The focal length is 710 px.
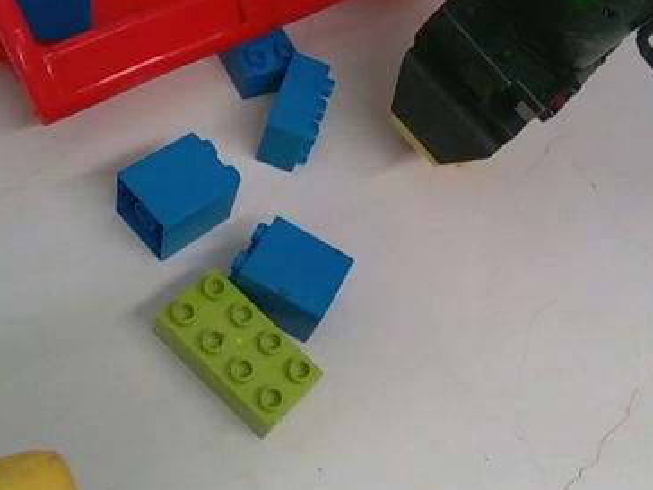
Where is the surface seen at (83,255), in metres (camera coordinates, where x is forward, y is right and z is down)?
(0.308, -0.100, 0.004)

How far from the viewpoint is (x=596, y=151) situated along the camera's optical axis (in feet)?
1.359

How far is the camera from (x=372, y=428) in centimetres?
30.5

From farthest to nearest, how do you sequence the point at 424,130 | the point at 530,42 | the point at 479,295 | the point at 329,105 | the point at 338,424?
the point at 329,105 → the point at 479,295 → the point at 424,130 → the point at 338,424 → the point at 530,42

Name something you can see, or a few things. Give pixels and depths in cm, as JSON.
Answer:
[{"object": "loose lime-green brick", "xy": [239, 352], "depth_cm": 28.5}, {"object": "blue bricks", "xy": [176, 194], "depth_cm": 29.5}]

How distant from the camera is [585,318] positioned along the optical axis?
0.358 metres

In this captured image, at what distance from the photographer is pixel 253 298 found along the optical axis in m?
0.300

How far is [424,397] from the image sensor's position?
1.040 feet

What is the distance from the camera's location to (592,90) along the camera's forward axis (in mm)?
438

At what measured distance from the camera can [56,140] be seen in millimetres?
328

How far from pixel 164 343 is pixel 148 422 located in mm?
32

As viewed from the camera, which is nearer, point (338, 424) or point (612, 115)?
point (338, 424)

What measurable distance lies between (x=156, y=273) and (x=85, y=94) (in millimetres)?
81

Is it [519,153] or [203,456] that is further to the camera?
[519,153]

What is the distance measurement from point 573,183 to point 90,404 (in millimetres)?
277

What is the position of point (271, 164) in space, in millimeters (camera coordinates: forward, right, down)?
(349, -26, -40)

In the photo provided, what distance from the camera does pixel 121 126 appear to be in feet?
1.111

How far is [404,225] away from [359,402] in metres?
0.094
